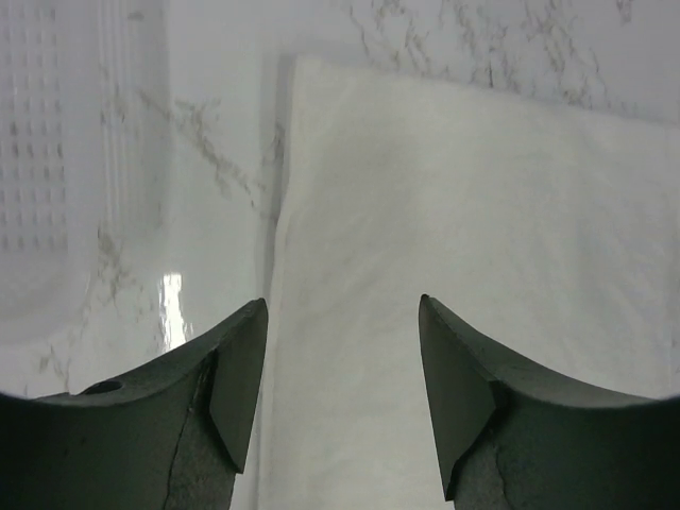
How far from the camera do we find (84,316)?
0.304 m

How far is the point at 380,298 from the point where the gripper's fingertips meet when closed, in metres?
0.209

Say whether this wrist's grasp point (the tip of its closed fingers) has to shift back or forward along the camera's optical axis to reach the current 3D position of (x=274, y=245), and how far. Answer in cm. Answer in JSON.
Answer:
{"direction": "forward", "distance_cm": 18.5}

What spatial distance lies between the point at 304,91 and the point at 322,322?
0.188 metres

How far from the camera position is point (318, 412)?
0.346m

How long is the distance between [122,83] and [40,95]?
0.055m

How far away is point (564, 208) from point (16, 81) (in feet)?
1.506

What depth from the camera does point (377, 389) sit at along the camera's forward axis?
35.7cm

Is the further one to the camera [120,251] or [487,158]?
[487,158]

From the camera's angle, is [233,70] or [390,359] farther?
[390,359]

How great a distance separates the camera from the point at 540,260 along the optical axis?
0.390 metres

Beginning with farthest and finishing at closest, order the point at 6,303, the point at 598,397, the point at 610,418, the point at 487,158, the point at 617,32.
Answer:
the point at 617,32
the point at 487,158
the point at 6,303
the point at 598,397
the point at 610,418

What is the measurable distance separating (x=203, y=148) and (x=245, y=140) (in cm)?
3.3

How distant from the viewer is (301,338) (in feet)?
1.119

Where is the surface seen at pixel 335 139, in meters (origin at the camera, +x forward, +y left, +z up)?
(0.343, 0.009, 0.096)

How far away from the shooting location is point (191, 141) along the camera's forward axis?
1.041ft

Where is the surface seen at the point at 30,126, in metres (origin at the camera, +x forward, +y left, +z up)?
(0.292, 0.224, 0.092)

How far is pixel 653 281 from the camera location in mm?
422

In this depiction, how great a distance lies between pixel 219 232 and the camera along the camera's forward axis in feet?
1.063

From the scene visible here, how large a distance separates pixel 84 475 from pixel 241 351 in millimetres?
61

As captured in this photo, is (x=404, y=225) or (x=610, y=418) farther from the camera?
(x=404, y=225)

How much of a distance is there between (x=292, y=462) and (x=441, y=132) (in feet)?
1.010

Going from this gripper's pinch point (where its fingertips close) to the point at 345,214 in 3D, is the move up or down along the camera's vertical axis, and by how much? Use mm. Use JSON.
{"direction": "up", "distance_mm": 54}

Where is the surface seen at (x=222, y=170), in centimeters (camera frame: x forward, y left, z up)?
(32.3, 9.6, 6.7)

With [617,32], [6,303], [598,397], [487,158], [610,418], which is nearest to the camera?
[610,418]

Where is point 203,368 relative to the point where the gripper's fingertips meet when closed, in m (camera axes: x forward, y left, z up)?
(-0.063, 0.028, -0.005)

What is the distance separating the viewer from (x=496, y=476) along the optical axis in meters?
0.074
